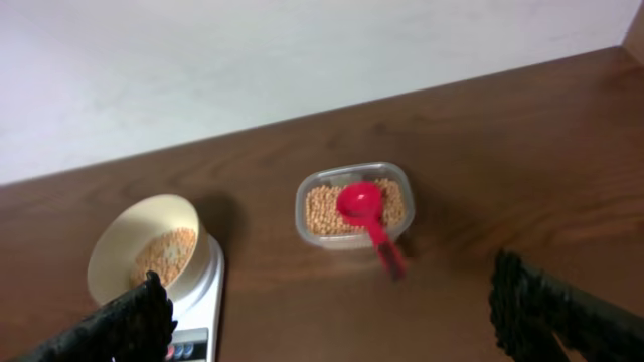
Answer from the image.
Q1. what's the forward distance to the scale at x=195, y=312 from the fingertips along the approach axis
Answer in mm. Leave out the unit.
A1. 266

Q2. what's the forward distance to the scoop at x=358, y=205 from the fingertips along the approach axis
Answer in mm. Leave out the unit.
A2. 335

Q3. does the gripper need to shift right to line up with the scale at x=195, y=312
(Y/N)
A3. N

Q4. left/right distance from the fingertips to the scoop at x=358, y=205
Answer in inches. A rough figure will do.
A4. right 2

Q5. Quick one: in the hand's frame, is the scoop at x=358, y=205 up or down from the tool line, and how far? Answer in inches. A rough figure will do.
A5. down 6

